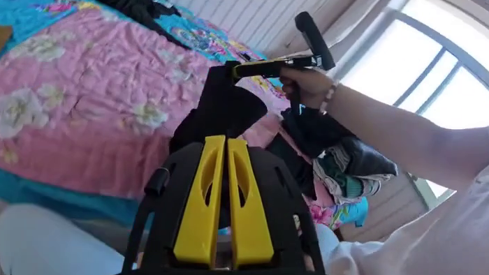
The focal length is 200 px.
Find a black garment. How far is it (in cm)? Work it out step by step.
Location: (301, 169)
Opposite edges: (274, 138), (314, 188)
Size in pixels = √((314 − 274)² + (188 − 138)²) = 64 px
Real size ≈ 29.4 cm
Depth = focal length × real size ÷ size in pixels = 200 × 29.4 ÷ 64 = 91.9 cm
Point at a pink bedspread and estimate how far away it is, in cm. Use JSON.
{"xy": [93, 102], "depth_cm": 41.5}
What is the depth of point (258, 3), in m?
2.046
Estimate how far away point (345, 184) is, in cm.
82.7
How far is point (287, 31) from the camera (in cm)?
237.3
